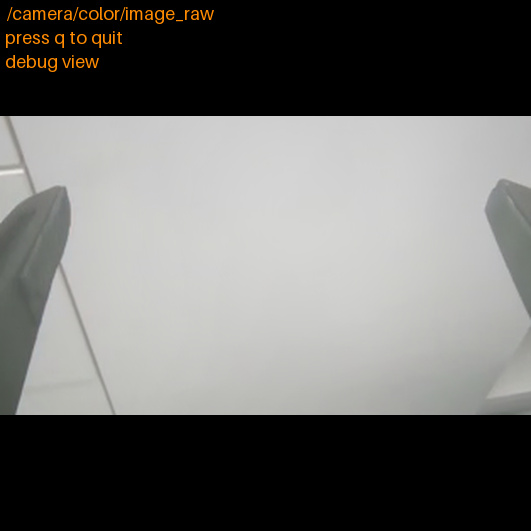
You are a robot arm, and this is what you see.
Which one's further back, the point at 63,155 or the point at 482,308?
The point at 482,308
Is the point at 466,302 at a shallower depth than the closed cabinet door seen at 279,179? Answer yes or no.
No
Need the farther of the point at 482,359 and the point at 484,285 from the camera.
The point at 482,359
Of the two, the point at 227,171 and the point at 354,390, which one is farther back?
The point at 354,390
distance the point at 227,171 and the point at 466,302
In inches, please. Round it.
10 inches
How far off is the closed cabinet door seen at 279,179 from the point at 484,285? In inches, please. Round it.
9 inches
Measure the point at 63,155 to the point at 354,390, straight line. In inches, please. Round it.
14 inches
